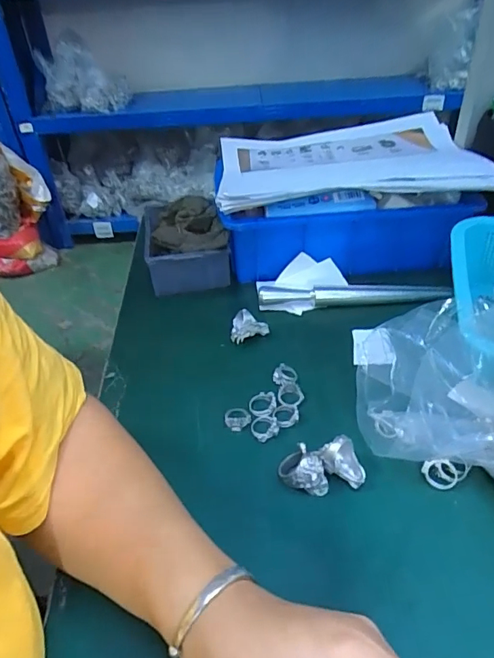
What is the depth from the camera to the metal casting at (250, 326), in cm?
46.4
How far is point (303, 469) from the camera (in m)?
0.329
